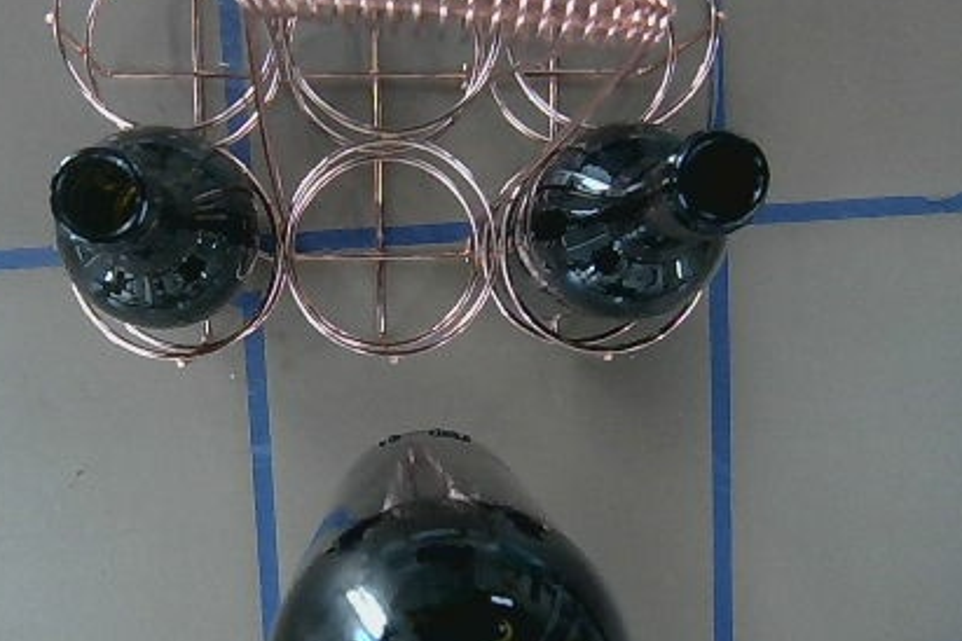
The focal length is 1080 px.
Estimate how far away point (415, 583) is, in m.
0.199
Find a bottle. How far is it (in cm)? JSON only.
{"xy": [174, 246], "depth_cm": 35.2}
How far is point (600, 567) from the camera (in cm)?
56.7
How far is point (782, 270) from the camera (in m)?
0.552
